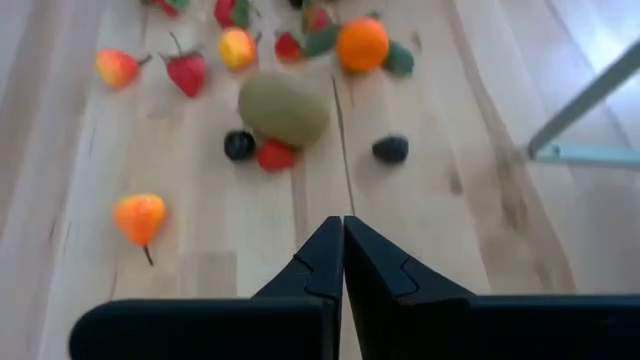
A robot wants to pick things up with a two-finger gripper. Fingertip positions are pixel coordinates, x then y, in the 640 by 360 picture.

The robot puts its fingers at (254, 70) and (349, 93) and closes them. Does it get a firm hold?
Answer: No

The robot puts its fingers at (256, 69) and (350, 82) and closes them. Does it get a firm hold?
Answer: No

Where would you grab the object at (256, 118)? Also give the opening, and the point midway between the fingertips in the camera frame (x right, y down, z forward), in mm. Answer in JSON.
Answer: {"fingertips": [[235, 107], [335, 144]], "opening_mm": 89, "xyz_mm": [-26, -43, 260]}

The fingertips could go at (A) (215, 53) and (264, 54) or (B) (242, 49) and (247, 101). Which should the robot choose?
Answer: A

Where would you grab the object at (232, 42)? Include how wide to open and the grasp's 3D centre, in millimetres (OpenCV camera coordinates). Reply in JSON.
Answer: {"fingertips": [[218, 69], [258, 41]], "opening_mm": 46, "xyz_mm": [-70, -112, 294]}

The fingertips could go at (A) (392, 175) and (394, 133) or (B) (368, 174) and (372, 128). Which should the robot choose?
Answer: A

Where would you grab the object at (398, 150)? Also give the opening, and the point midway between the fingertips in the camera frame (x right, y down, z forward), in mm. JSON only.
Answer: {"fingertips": [[384, 176], [389, 130]], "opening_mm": 41, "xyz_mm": [56, -21, 257]}

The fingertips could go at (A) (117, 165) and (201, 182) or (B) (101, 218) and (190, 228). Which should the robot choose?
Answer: B

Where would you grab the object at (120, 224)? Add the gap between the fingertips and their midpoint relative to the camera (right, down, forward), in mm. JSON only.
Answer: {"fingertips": [[102, 211], [191, 230]], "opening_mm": 71, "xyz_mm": [-126, 31, 239]}

